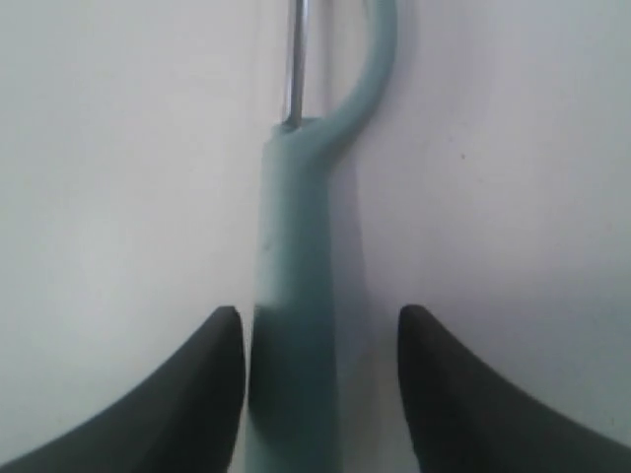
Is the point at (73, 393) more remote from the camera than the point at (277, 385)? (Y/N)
Y

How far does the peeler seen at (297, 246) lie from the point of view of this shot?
0.121 meters from the camera.

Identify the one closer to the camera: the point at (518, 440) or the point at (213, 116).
The point at (518, 440), it seems.

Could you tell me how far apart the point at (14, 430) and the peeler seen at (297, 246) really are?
About 0.100 meters.

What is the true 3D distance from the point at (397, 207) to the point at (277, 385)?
Roughly 0.056 meters.

